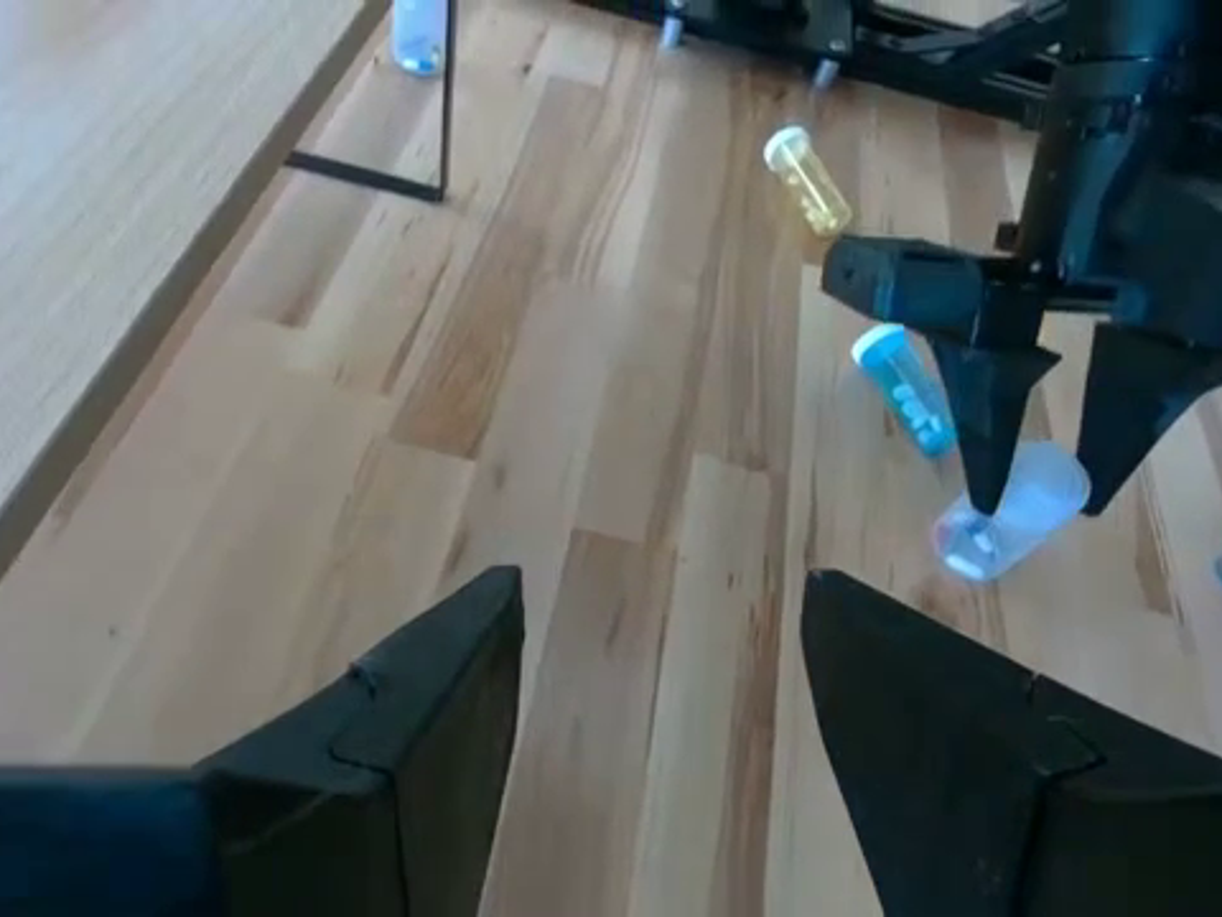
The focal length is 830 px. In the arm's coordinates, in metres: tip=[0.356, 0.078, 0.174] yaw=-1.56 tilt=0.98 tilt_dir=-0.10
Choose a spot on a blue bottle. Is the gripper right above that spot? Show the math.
Blue bottle: at (884, 355)
Going straight down, the gripper lands at: (543, 872)
Error right in the picture ≈ 0.151 m
Error up in the picture ≈ 0.223 m
Picture right, in the arm's axes = (cos(yaw), sin(yaw)) = (cos(-1.56), sin(-1.56)) = (0.011, -1.000)
Picture up, in the arm's axes = (-sin(yaw), cos(yaw)) = (1.000, 0.011)
Move = error right × picture right + error up × picture up = 0.151 × (0.011, -1.000) + 0.223 × (1.000, 0.011) = (0.225, -0.149) m
New position = tip + move = (0.356, 0.078) + (0.225, -0.149) = (0.581, -0.071) m
Distance to move = √(0.225² + (-0.149)²) = 0.270 m
Lined up (within 0.02 m)? 0.270 ≥ 0.02, so no
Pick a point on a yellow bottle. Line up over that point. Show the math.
Yellow bottle: at (787, 154)
Going straight down, the gripper lands at: (543, 872)
Error right in the picture ≈ 0.122 m
Error up in the picture ≈ 0.369 m
Picture right, in the arm's axes = (cos(yaw), sin(yaw)) = (cos(-1.56), sin(-1.56)) = (0.011, -1.000)
Picture up, in the arm's axes = (-sin(yaw), cos(yaw)) = (1.000, 0.011)
Move = error right × picture right + error up × picture up = 0.122 × (0.011, -1.000) + 0.369 × (1.000, 0.011) = (0.370, -0.118) m
New position = tip + move = (0.356, 0.078) + (0.370, -0.118) = (0.726, -0.040) m
Distance to move = √(0.370² + (-0.118)²) = 0.388 m
Already lined up (within 0.02 m)? 0.388 ≥ 0.02, so no
